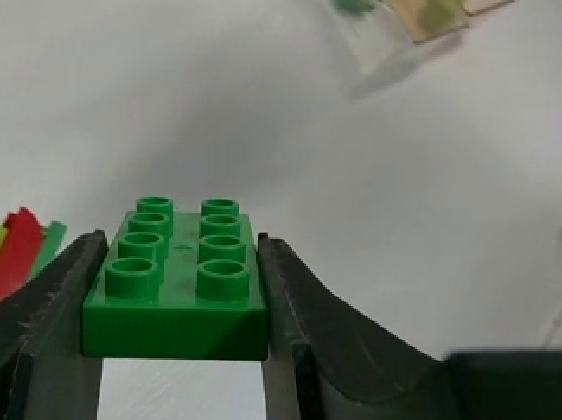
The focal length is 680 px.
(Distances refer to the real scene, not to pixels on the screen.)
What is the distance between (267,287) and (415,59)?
553 mm

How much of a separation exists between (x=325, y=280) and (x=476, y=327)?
5.37 inches

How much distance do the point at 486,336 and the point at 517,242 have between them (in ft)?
0.333

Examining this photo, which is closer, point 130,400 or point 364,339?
point 364,339

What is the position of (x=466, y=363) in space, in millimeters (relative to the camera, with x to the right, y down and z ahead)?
(9, 8, 36)

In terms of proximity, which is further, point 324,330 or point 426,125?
point 426,125

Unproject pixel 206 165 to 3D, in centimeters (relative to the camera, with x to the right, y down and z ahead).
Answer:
(-5.3, -3.2, 47.5)

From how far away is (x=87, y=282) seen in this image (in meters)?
0.118

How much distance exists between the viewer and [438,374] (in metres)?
0.040

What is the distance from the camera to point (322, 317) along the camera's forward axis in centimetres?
9.8

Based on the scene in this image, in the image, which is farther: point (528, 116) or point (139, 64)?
point (528, 116)

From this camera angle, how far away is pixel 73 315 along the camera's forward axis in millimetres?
107

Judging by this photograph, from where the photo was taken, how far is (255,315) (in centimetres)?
11.5

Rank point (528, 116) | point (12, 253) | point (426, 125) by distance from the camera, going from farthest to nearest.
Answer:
point (528, 116) → point (426, 125) → point (12, 253)

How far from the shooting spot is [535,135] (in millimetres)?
677

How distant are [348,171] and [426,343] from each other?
140 mm

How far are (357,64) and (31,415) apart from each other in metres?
0.538

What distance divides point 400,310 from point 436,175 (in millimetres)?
134

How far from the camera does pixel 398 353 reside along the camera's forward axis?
8.5cm

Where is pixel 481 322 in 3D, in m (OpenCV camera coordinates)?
(0.154, 0.086, 0.551)

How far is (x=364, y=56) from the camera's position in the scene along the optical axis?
59.8 centimetres

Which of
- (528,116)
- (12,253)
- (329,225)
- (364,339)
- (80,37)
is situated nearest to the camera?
(364,339)

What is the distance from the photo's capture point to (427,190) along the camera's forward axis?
57.5 cm
